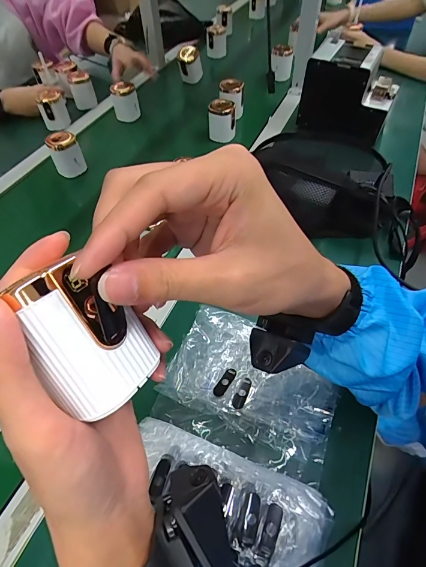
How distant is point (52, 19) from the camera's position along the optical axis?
3.170 ft

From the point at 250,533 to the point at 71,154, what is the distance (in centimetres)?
70.5

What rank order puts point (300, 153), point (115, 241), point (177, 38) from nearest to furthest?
point (115, 241) < point (300, 153) < point (177, 38)

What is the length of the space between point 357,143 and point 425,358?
470mm

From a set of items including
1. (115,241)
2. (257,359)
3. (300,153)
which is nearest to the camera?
(115,241)

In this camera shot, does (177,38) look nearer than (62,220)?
No

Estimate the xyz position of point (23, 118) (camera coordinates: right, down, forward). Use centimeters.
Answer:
(-47.9, -41.7, 86.1)

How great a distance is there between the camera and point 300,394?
0.412 m

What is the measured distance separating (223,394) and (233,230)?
0.292 metres

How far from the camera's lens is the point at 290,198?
0.568 metres

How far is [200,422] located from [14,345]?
0.959ft

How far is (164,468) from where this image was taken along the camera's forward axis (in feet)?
1.121

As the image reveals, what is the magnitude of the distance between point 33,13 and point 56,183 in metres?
0.619

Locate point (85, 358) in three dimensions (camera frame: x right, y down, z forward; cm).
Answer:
(-5.8, 3.4, 15.4)

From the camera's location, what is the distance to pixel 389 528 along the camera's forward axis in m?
0.418

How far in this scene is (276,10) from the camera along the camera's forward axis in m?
1.597

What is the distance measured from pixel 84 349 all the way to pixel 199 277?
0.061 meters

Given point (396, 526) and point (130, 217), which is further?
point (396, 526)

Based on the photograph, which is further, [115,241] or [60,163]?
[60,163]

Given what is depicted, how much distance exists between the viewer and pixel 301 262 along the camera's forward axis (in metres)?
0.181

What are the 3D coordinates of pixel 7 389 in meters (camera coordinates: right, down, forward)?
(-0.083, 0.043, 0.137)

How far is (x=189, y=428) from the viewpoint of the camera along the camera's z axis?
1.265 feet

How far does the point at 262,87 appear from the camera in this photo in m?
0.848
